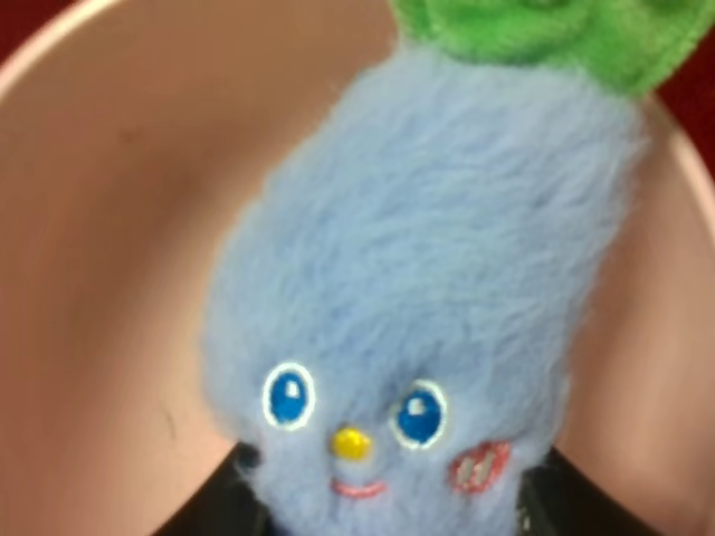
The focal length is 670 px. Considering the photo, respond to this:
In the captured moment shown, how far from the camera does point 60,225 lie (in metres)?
0.151

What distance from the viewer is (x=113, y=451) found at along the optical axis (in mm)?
155

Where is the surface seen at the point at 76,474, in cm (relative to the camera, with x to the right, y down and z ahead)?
(-6.3, 4.6, 15.4)

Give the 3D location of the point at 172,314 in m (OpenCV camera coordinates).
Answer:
(-0.042, 0.010, 0.155)

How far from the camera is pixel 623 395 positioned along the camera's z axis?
134 millimetres

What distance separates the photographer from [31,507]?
0.151m

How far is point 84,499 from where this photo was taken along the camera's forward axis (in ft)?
0.505

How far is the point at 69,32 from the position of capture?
131mm

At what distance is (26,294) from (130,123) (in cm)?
4.4

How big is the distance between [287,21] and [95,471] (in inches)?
4.27

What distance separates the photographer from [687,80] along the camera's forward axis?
13.6cm

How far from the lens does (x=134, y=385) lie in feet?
0.509

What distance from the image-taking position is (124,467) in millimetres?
155

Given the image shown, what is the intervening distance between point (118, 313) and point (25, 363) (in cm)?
2.3

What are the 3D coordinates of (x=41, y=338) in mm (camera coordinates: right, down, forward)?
(-71, 15, 153)

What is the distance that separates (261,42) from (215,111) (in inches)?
0.72

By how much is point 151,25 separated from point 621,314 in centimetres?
11.1

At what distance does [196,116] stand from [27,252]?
0.156ft
